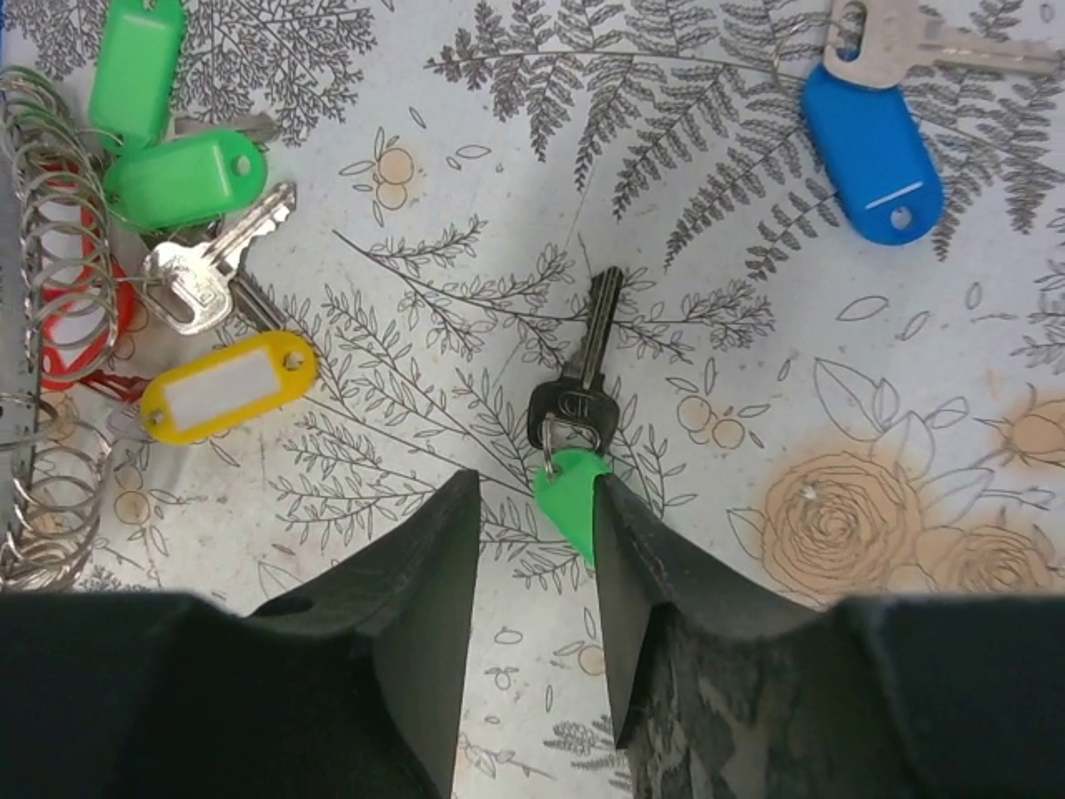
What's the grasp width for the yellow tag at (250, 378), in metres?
0.021 metres
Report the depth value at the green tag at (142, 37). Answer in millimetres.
178 millimetres
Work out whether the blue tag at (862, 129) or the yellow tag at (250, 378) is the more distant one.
the yellow tag
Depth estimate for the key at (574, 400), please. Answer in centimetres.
17.6 centimetres
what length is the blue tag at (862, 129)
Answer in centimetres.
4.2 centimetres
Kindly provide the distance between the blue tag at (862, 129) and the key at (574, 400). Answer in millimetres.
96 millimetres
